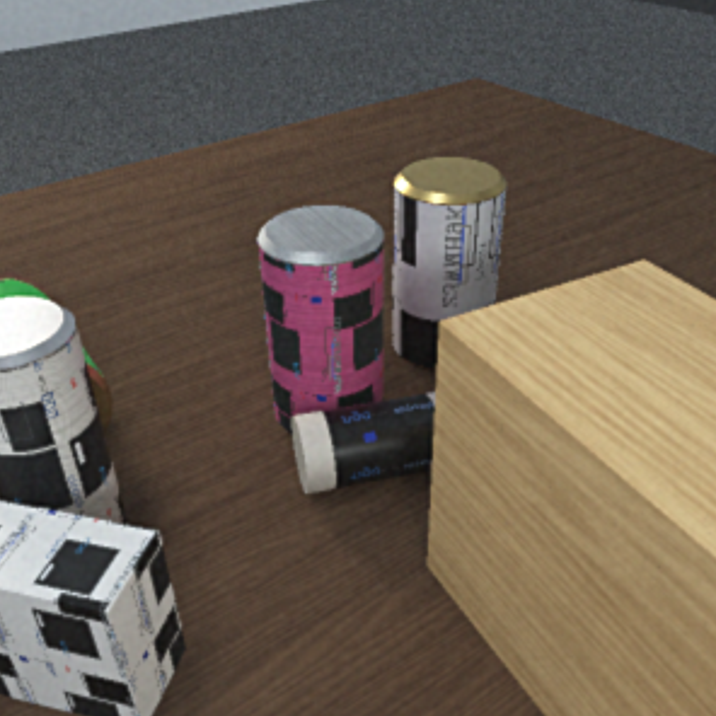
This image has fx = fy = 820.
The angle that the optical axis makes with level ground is 34°.
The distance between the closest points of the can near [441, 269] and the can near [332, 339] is 3.6 cm.
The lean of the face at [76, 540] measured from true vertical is 90°.
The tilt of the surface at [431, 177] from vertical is 90°.
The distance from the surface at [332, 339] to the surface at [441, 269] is 9.4 cm.
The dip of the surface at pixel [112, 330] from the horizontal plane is 0°.
